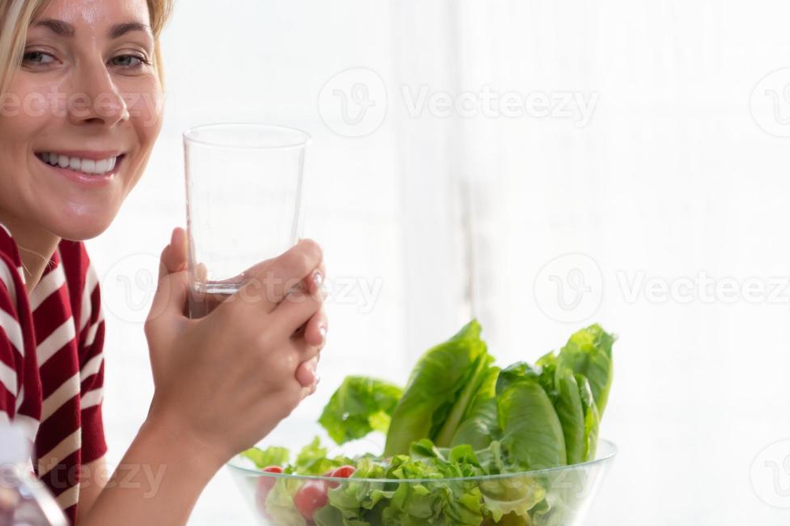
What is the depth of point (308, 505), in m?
1.76
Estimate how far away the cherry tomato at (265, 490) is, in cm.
178.3
